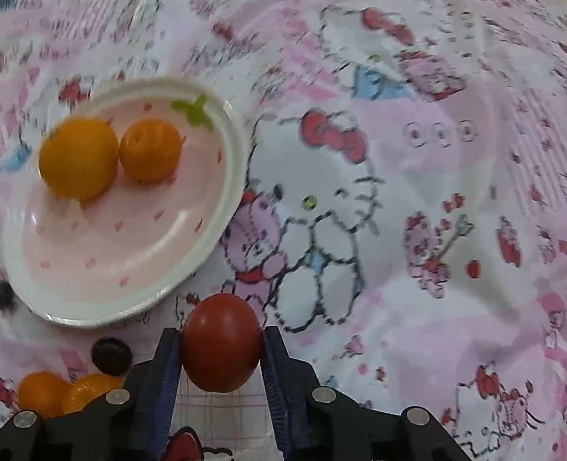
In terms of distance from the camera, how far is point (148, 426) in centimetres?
5.8

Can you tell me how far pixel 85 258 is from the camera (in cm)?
18.7

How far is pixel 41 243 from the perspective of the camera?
0.188m

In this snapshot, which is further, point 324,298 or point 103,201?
point 103,201

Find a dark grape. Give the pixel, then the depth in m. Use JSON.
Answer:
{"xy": [113, 354], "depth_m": 0.146}

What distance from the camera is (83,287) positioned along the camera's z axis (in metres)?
0.174

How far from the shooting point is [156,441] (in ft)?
0.184

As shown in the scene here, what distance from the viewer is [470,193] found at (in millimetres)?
176

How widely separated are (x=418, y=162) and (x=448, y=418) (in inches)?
5.84

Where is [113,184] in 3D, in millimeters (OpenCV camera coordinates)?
(-124, -37, 210)

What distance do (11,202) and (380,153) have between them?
0.277 metres

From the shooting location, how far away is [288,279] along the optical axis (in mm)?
166

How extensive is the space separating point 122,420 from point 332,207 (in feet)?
0.475

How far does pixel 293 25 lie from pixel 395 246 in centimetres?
21.9

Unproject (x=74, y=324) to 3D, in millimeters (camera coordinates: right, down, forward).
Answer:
(-114, 51, 141)

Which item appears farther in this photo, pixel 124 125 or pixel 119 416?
pixel 124 125

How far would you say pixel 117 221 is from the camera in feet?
0.648

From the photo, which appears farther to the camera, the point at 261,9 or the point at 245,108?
the point at 261,9
